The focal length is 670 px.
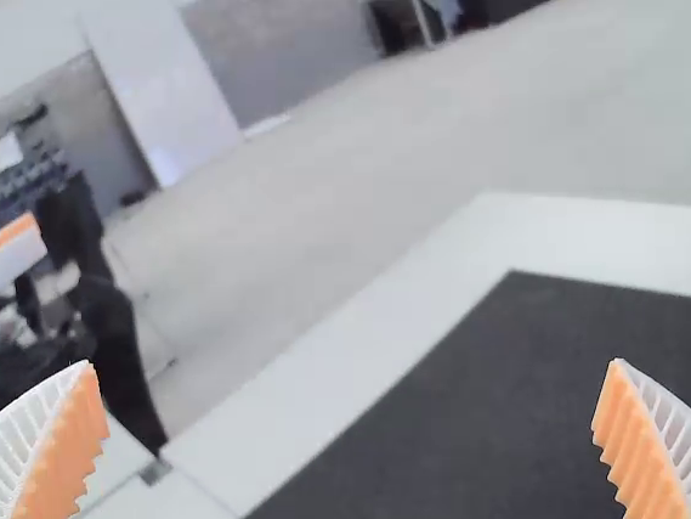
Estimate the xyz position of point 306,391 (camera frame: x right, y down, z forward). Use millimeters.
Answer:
(-53, 181, 906)

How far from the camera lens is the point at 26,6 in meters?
4.16

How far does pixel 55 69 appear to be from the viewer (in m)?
4.34

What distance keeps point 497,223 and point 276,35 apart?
431.0cm

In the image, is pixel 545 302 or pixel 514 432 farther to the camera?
pixel 545 302

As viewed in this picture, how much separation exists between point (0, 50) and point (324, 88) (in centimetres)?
270.5

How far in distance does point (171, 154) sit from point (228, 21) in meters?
1.14

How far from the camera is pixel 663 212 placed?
0.97 metres

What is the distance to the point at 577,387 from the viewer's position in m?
0.70

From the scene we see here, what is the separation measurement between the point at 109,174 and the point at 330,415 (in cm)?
430.7

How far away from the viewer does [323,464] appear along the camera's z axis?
744mm

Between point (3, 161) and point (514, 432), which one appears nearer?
point (514, 432)

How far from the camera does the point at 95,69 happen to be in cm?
448.7

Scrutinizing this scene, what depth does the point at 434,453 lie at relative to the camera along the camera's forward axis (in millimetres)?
695

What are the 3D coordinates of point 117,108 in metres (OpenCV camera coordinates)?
(-1.698, -1.133, 4.623)

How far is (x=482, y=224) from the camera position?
46.40 inches

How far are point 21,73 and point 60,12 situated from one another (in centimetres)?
55.0

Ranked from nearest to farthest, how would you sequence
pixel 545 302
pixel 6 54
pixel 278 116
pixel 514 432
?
pixel 514 432 < pixel 545 302 < pixel 6 54 < pixel 278 116

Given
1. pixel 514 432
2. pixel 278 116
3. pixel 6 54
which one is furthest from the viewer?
pixel 278 116

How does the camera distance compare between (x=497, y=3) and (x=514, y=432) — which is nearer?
(x=514, y=432)

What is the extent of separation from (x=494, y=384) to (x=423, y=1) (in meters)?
4.72

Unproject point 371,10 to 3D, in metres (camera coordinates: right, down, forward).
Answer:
(0.217, -2.115, 5.317)

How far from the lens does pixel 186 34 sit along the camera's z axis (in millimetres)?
4749
